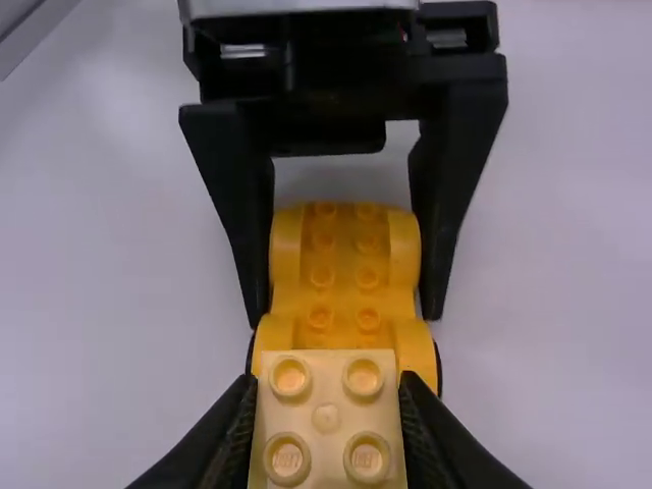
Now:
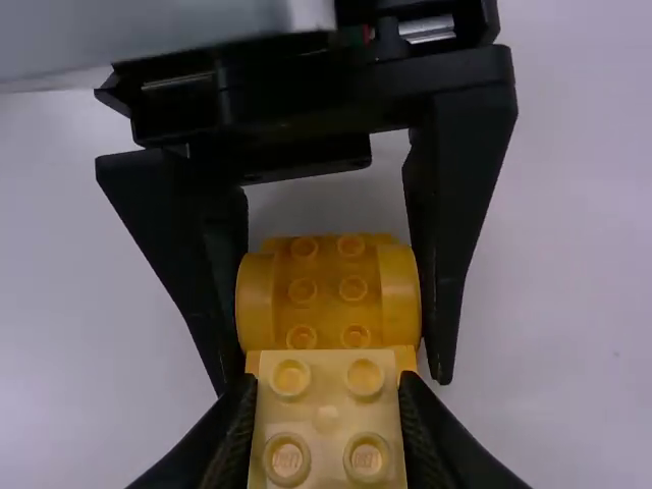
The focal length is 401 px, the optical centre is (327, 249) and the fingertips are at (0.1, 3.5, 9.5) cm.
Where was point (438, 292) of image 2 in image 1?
[438, 239]
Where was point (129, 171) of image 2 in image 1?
[208, 119]
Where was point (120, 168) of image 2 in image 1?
[201, 115]
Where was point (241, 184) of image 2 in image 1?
[274, 156]
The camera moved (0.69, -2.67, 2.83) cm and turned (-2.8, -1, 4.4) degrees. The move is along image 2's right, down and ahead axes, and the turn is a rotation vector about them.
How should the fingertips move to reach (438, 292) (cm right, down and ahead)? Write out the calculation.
Match in image 1: (438, 239)
Lens distortion: small
Corrected for the turn = (438, 239) rotated by (2.8, 1, -4.4) degrees = (444, 210)
Disparity in y = 210 − 292 = -82 px
Pixels from centre = 210 − 249 = -39 px
Depth = (focal length × move down − pixels from centre × move ahead) ÷ disparity = (401 × (-2.67) − (-39) × 2.83) ÷ (-82) = (-1070.67 − (-110.37)) ÷ (-82) = -960.3 ÷ (-82) = 11.7 cm
Right of the camera = (x − centre x) × depth ÷ focal length = (438 − 327) × 11.7 ÷ 401 = 3.2 cm
Down from the camera = (y − centre y) × depth ÷ focal length = (292 − 249) × 11.7 ÷ 401 = 1.3 cm
Offset = (right, down, depth) − fingertips = (3.2, 1.3, 11.7) − (0.1, 3.5, 9.5) = (3.1, -2.2, 2.2) cm
Between the fingers? no
